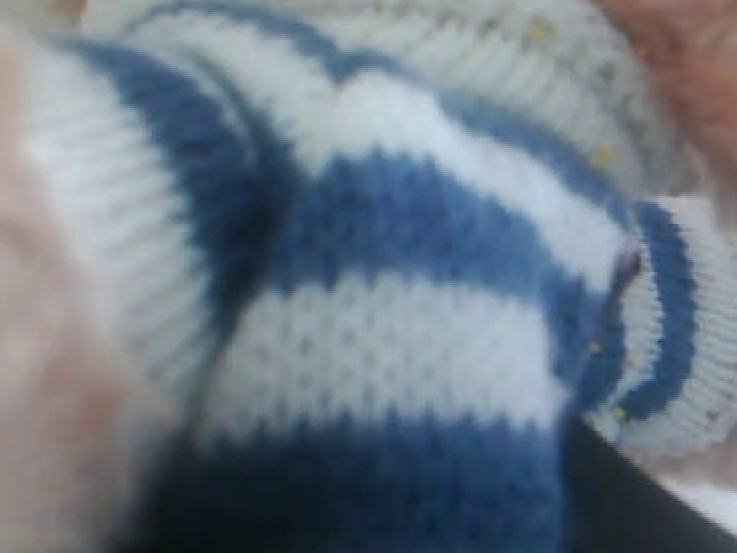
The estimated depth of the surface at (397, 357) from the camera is 7.3 centimetres.
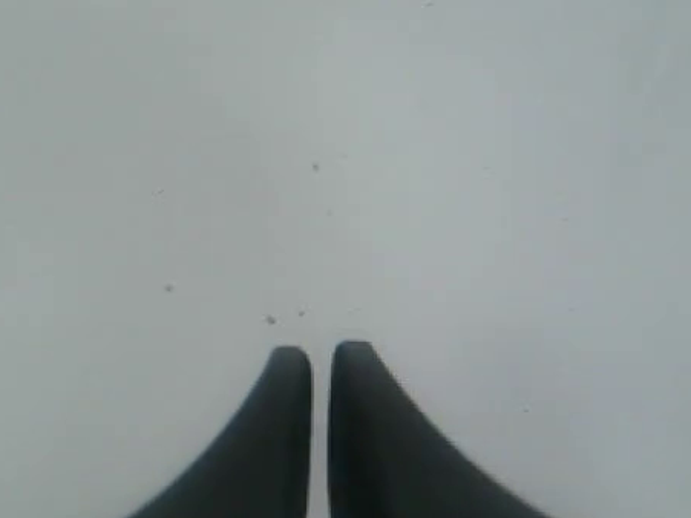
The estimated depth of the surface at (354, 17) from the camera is 70.6 centimetres.
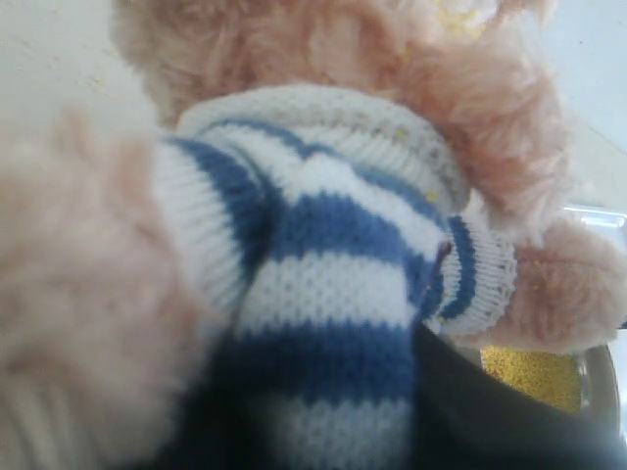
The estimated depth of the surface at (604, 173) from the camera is 60.0 centimetres.
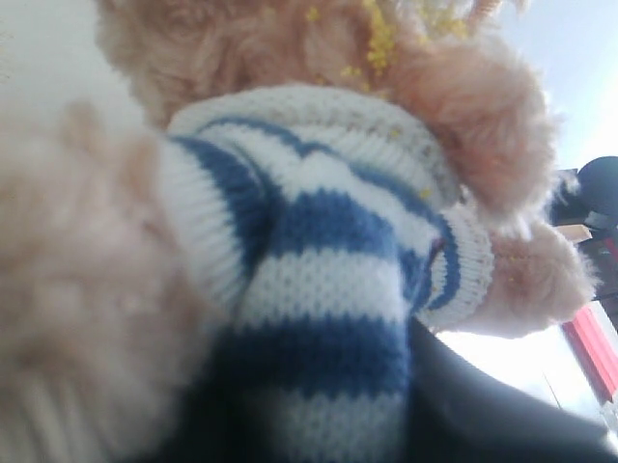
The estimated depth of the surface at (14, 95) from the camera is 30.7 centimetres.
